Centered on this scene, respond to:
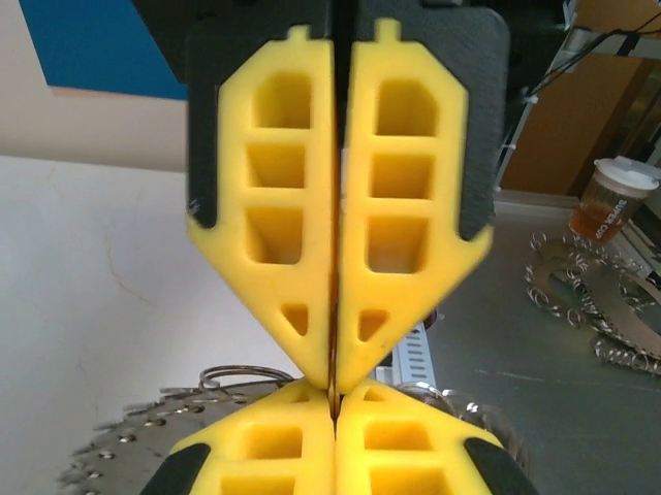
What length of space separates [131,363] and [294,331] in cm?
44.4

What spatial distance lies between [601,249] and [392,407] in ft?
2.494

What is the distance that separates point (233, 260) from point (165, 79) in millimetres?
707

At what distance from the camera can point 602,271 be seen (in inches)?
24.83

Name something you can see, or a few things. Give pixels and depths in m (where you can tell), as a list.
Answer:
- lidded cup (609, 196): 0.660 m
- keyring (232, 372)
- keys (124, 449)

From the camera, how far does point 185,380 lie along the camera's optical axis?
436 mm

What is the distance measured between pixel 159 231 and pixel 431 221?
2.016 ft

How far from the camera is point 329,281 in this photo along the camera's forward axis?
72 mm

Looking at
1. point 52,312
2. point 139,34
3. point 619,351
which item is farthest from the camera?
point 139,34

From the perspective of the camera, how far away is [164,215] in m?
0.648

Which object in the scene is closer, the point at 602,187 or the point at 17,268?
the point at 17,268

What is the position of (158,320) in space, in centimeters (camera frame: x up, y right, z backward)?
(-8.9, -21.0, -49.3)

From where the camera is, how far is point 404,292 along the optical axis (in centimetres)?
6.9

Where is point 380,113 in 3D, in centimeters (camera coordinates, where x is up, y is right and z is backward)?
(2.4, 0.9, -7.3)

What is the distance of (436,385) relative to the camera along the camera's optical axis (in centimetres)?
46.4

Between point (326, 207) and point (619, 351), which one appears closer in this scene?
point (326, 207)

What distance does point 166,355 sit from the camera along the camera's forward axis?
457 millimetres

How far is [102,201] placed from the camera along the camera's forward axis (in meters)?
0.659
